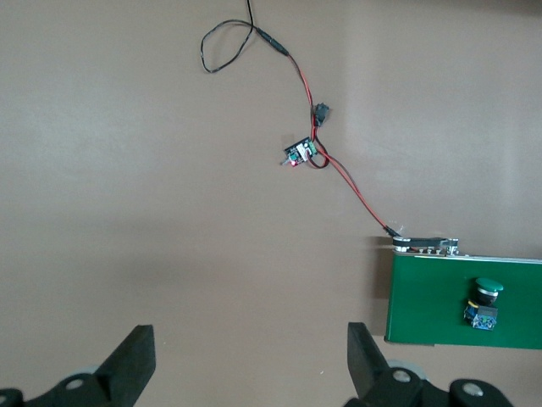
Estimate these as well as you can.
### What tool-frame translation puts the tip on the small circuit board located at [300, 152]? (Unit: millimeters) Format: JSON Positive means right and down and forward.
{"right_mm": 56, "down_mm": -122, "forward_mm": 423}

